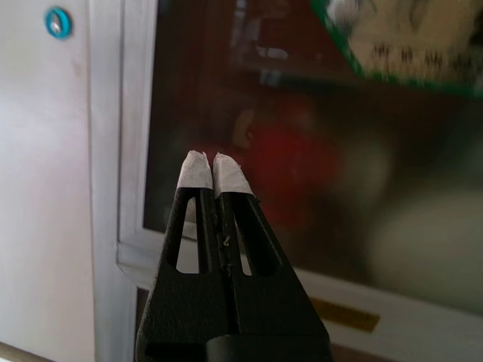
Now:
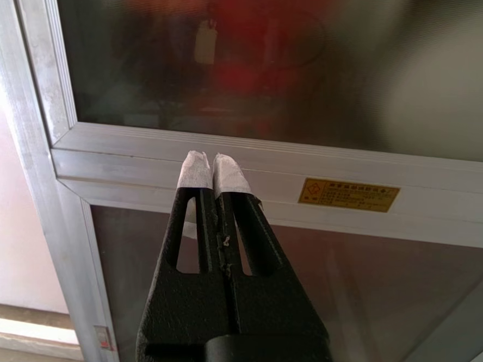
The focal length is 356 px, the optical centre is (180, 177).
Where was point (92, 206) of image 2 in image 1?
[138, 289]
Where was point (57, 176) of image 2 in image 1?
[118, 262]
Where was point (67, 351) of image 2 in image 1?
out of view
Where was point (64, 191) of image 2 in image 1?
[120, 273]
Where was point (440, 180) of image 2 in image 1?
[413, 315]
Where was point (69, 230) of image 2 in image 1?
[115, 303]
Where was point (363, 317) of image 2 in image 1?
out of view
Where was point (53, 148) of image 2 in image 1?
[120, 242]
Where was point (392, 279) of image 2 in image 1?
out of view
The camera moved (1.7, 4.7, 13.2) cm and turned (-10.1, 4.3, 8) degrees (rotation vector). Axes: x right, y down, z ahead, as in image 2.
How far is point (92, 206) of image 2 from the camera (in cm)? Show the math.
Match in image 1: (138, 289)
Lens distortion: small
Corrected for the turn = (138, 289) rotated by (10.1, -4.3, -8) degrees = (124, 230)
Shift in x = 124 - 92 = 32 px
Pixels from centre = 124 - 180 = -56 px
Depth = (focal length · move right - pixels from centre · move ahead) / shift = (356 · 1.7 - (-56) · 13.2) / 32 = (605.2 - (-739.2)) / 32 = 1344.4 / 32 = 42.0 cm
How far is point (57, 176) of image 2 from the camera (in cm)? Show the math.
Match in image 1: (118, 262)
Lens distortion: small
Corrected for the turn = (118, 262) rotated by (10.1, -4.3, -8) degrees = (100, 208)
Shift in x = 100 - 57 = 43 px
Pixels from centre = 100 - 180 = -80 px
Depth = (focal length · move right - pixels from centre · move ahead) / shift = (356 · 1.7 - (-80) · 13.2) / 43 = (605.2 - (-1056)) / 43 = 1661.2 / 43 = 38.6 cm
